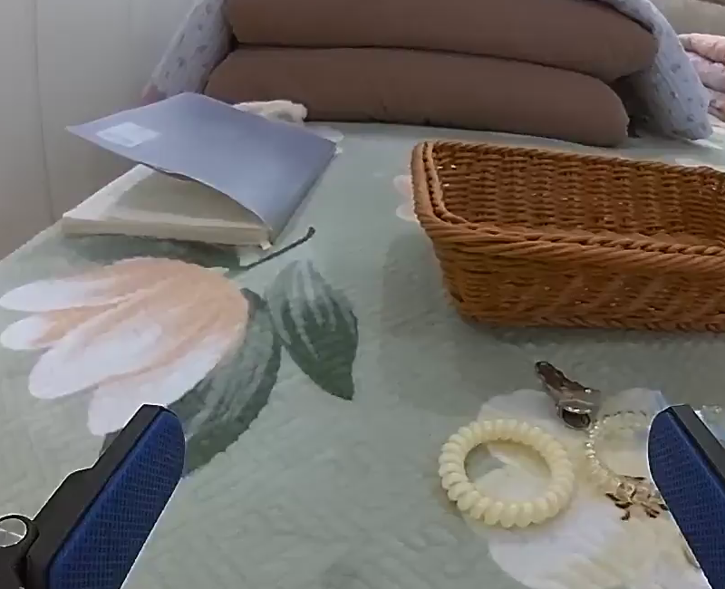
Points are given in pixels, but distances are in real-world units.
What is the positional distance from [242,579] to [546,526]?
0.358ft

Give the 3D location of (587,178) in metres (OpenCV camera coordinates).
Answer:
(0.174, -0.089, 0.403)

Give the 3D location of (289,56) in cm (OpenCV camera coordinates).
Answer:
(-10.8, -32.8, 72.8)

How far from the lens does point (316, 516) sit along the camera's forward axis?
193 mm

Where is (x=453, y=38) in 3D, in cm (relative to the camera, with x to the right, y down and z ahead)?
(12.0, -35.0, 70.3)

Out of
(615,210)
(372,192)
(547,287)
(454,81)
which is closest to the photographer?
(547,287)

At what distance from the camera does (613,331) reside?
30.0 centimetres

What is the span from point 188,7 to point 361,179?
1.777 m

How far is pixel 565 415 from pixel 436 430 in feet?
0.199

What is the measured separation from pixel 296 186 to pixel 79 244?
0.186 metres

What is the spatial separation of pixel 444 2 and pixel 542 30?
145 mm

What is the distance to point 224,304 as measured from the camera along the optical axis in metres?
0.318

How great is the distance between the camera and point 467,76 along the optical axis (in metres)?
0.715

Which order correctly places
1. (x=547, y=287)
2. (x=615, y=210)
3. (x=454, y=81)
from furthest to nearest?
(x=454, y=81) > (x=615, y=210) > (x=547, y=287)

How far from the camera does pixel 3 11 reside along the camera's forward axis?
0.955 m

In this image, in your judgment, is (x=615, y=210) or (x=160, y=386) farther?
(x=615, y=210)

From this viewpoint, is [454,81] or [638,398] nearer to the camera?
[638,398]

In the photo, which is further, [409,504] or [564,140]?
[564,140]

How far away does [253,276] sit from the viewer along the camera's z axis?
34.8 cm

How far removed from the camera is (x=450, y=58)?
0.717 meters

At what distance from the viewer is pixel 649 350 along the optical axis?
0.925ft

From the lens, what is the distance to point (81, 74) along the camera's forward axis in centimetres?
133.0

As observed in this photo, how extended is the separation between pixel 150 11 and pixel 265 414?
5.973ft
